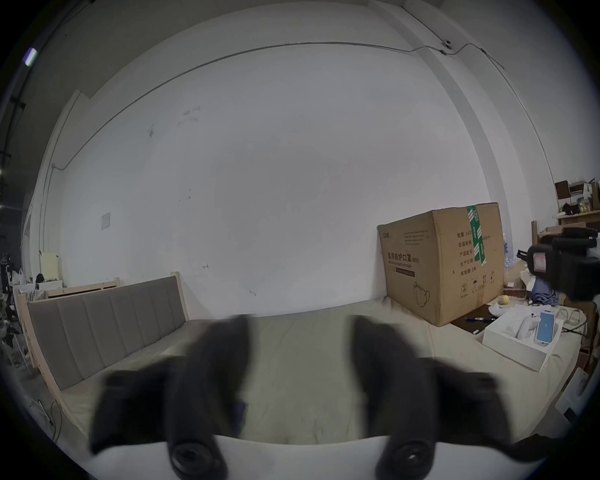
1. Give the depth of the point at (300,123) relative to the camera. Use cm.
I'd say 125.9 cm.
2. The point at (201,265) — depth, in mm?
Close to 1230 mm.
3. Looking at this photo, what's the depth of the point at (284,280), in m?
Close to 1.213 m.
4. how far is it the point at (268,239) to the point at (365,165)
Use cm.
88.7 cm or so.
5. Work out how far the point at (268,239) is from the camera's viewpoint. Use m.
Its depth is about 1.228 m.
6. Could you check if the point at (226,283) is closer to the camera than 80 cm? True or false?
False
